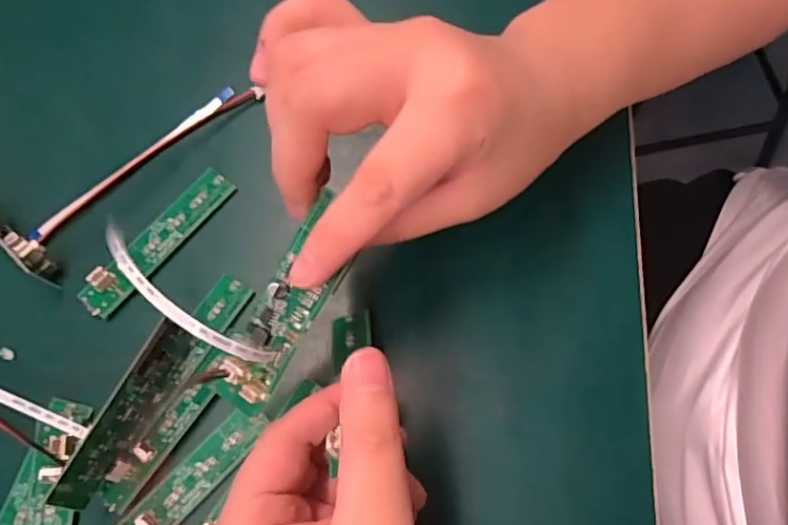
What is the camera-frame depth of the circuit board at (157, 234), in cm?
25.9
